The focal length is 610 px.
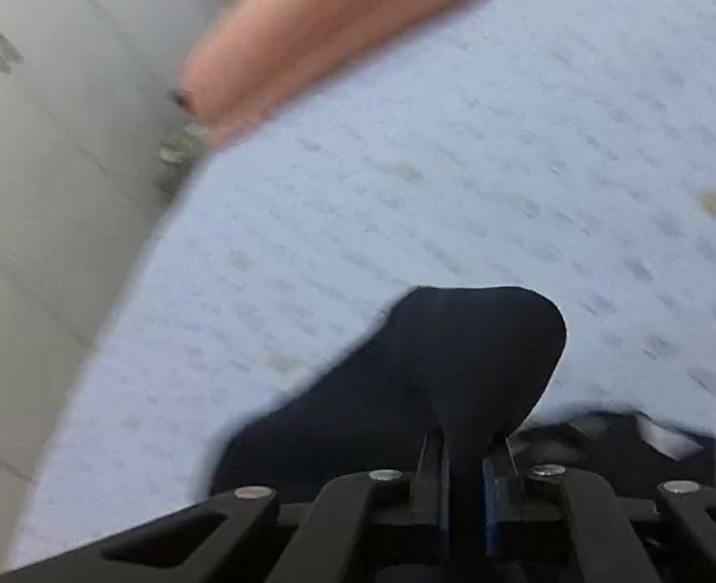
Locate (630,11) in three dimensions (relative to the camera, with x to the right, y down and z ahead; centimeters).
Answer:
(26.9, -29.2, 53.7)

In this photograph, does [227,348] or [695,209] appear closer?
[695,209]

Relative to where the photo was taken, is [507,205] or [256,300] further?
[256,300]

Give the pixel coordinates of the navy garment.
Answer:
(483, 356)

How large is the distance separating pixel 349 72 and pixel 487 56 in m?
0.35

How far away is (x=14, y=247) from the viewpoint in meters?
1.45

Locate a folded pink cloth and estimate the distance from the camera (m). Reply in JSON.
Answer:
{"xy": [335, 11], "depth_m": 0.981}

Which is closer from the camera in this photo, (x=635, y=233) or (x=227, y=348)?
(x=635, y=233)

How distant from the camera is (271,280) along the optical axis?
601mm

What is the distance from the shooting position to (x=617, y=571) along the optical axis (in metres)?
0.06

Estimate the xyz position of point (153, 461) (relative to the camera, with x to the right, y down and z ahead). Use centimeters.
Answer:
(-18.8, 15.0, 51.6)

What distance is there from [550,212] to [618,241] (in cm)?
6.9

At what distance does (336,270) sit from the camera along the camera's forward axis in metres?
0.53

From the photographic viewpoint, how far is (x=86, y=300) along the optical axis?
1602 mm

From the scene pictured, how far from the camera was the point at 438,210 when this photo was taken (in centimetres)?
49.7

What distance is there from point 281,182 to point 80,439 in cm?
41.1

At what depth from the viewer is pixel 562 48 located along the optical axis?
56.7cm

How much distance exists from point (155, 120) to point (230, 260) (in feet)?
4.96

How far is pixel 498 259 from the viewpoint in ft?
1.31
